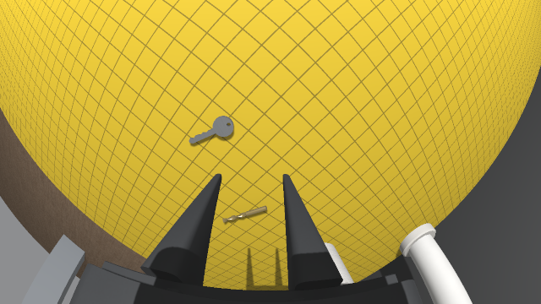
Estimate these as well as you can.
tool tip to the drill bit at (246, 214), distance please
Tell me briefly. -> Looks like 15.5 centimeters.
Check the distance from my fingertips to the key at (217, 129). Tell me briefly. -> Something like 10.5 centimeters.
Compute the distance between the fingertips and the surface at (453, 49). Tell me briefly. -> Around 30.1 centimeters, I'd say.
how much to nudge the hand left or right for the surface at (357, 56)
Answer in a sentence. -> I'd say 9.9 centimeters right.
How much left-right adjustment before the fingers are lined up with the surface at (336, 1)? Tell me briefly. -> Approximately 7.5 centimeters right.
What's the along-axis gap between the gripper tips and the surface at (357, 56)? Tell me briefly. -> Close to 11.0 centimeters.
